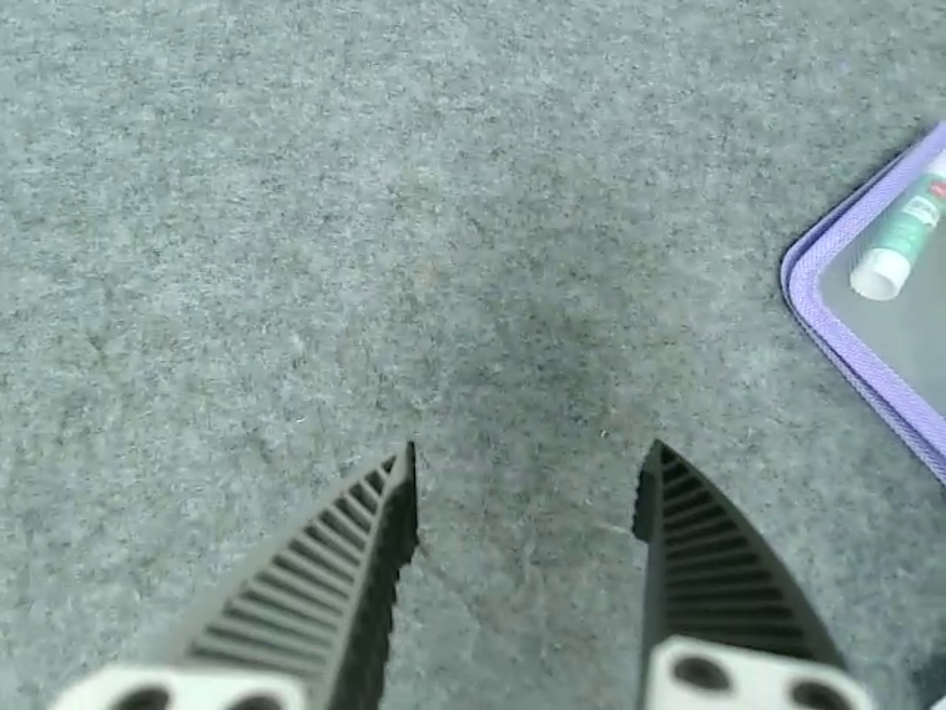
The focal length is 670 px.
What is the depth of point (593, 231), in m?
0.296
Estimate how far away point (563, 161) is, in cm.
30.3
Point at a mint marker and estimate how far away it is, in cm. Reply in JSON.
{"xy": [908, 222], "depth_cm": 30.6}
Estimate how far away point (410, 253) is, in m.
0.285
